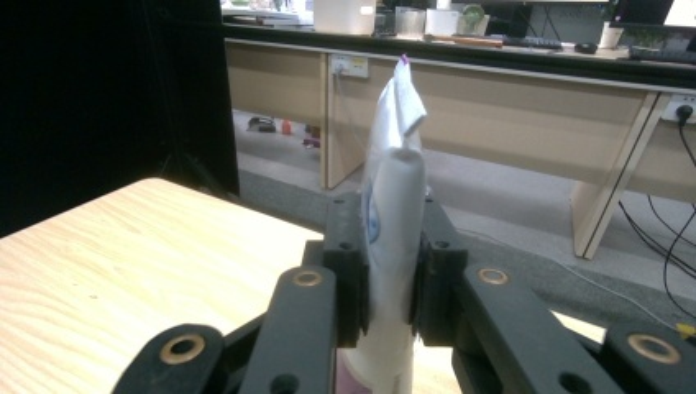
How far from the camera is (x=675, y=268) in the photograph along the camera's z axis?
1.405 meters

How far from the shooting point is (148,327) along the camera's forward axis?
0.322 metres

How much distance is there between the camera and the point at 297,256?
41.4 centimetres

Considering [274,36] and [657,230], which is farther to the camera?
[657,230]

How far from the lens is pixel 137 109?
1309 mm

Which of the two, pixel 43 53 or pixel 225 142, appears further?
pixel 225 142

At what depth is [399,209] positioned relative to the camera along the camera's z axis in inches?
2.86

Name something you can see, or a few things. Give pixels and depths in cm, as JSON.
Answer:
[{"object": "white tube", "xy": [394, 204], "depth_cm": 7.2}]

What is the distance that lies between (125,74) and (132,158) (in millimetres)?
303

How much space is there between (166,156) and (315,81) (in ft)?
2.341

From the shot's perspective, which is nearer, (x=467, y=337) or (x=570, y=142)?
(x=467, y=337)

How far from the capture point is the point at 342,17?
1432 millimetres

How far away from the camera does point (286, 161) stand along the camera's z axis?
217.2 cm

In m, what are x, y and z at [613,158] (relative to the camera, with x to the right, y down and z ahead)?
(0.921, -0.134, 1.229)

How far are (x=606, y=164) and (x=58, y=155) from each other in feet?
5.998

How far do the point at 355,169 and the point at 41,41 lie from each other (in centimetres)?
138.7

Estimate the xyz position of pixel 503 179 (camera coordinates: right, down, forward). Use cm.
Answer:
(88.8, -9.8, 203.6)

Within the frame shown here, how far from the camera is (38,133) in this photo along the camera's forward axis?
1.048m
